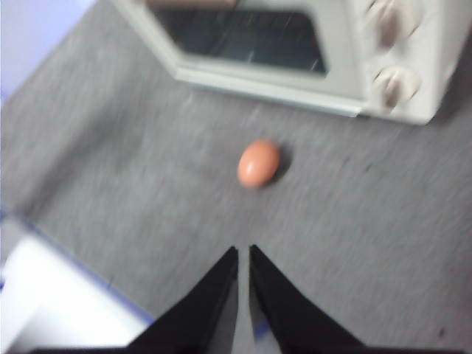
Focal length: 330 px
**How far is the egg located at (259, 161) displaced sideways from the gripper fingers? I need it in centimetres. A rough figure will do. Number only. Positive means right.**
+2

**how far in front of the tool tip is the egg located at (259, 161), along the approach
I need it in centimetres. A rough figure will do. Number only.**
25

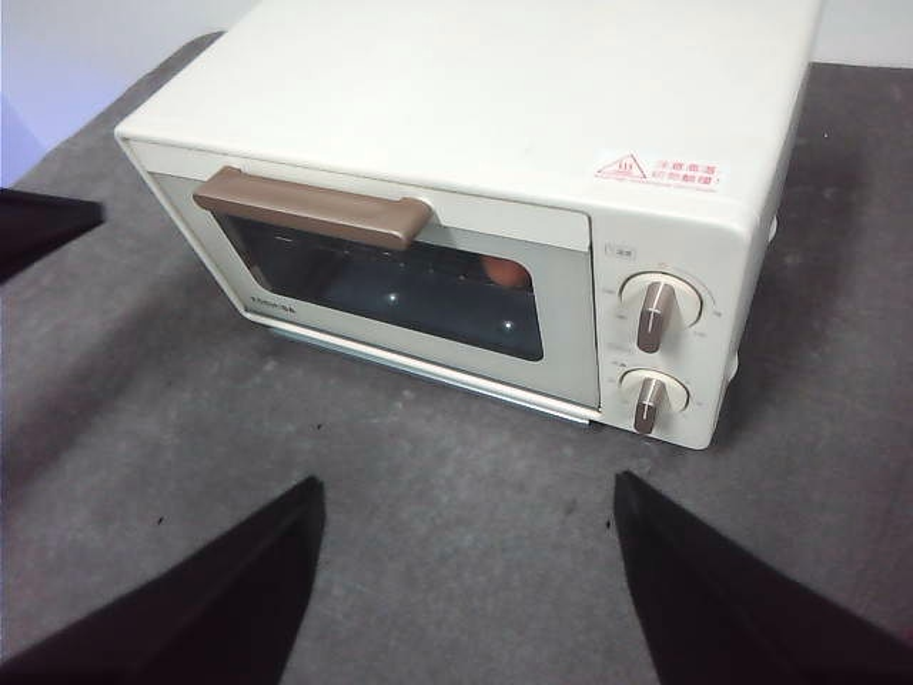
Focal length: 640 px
**How far is the handle located at (378, 221) displaced sideways from the gripper fingers? I need it in centimetres. A rough figure will do. Number only. Use signs: + is right.**
-4

**how far in front of the tool tip is the handle located at (378, 221), along the approach
I need it in centimetres. A rough figure will do. Number only.**
20

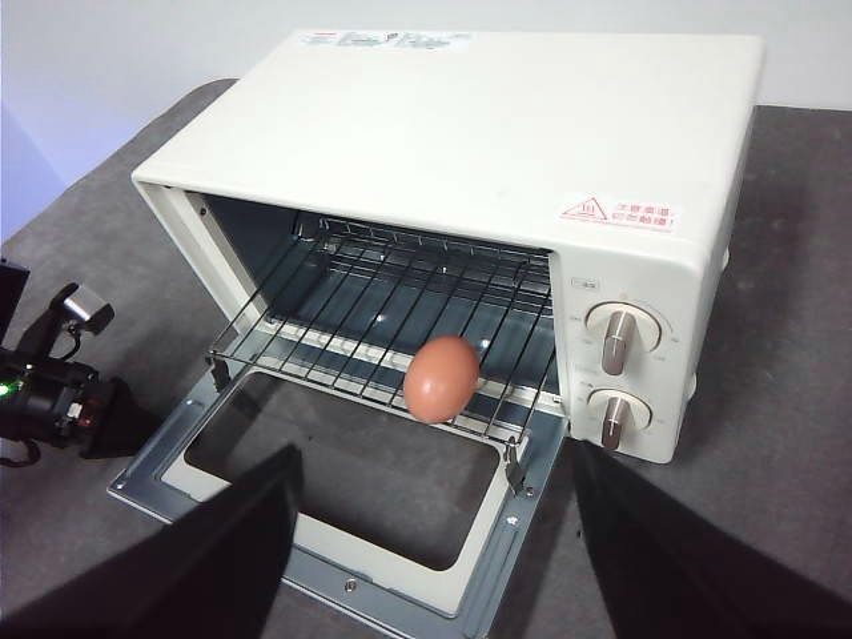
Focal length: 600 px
**How far is the rack located at (348, 300) displaced sideways from the gripper fingers? I need it in centimetres. A rough figure will do. Number only. Count right as positive.**
-8

**how far in front of the tool tip is the rack located at (348, 300), along the approach
I need it in centimetres. A rough figure will do. Number only.**
42

